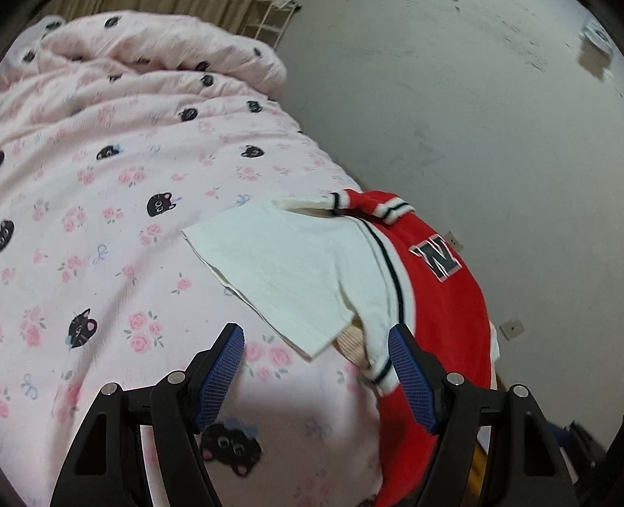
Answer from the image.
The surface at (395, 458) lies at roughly 4.8 inches from the camera.
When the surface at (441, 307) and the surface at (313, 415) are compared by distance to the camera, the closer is the surface at (313, 415).
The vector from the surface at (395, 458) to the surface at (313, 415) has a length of 2.9 inches.
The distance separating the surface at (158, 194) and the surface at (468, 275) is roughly 11.6 inches.
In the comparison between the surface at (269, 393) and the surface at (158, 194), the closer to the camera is the surface at (269, 393).
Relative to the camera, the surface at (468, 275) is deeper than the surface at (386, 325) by 1.6 inches.
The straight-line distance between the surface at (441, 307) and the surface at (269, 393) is 5.6 inches.
